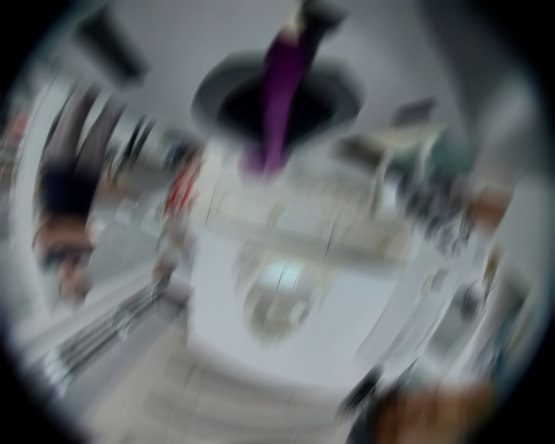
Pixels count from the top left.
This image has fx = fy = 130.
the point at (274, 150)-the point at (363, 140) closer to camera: point at (274, 150)
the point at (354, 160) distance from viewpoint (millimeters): 827
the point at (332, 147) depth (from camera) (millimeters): 816
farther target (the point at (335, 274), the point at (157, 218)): point at (157, 218)
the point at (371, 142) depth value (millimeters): 250
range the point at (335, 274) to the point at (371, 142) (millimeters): 798
